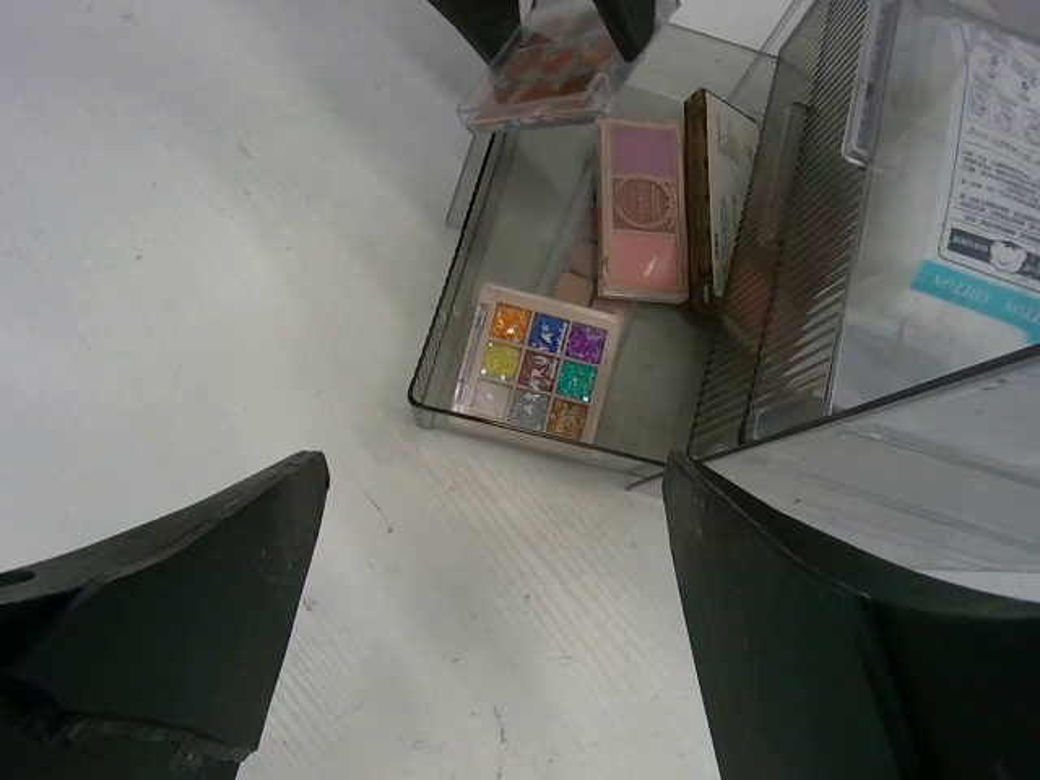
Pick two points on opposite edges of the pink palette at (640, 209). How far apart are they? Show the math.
Physical size ~ 4.5 cm
Edge pixels: (599, 209), (684, 211)
Apparent size = sqrt((684 - 599)**2 + (211 - 209)**2) = 85 px
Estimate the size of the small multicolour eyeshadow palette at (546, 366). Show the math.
Physical size ~ 6.8 cm
Edge pixels: (469, 347), (606, 381)
Apparent size = sqrt((606 - 469)**2 + (381 - 347)**2) = 141 px
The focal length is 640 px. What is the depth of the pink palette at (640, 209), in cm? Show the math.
Depth = focal length * physical size / apparent size = 640 * 4.5 / 85 = 33.9 cm
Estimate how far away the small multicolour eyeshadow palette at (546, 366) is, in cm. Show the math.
Depth = focal length * physical size / apparent size = 640 * 6.8 / 141 = 30.9 cm
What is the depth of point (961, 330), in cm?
20.3
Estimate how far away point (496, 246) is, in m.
0.343
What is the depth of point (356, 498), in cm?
30.0
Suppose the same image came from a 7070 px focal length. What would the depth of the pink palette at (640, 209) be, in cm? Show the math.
Depth = focal length * physical size / apparent size = 7070 * 4.5 / 85 = 374.3 cm
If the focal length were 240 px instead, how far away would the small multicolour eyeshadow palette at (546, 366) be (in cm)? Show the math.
Depth = focal length * physical size / apparent size = 240 * 6.8 / 141 = 11.6 cm
